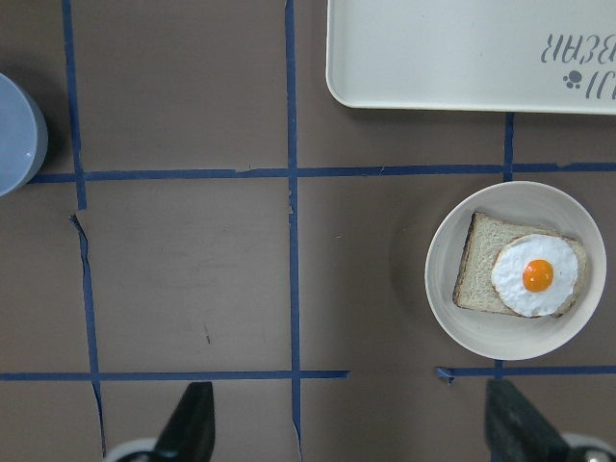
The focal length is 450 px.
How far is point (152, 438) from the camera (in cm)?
54.5
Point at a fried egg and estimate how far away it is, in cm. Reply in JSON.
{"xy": [535, 267], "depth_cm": 48.3}
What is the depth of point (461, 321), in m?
0.515
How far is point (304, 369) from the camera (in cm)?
53.2
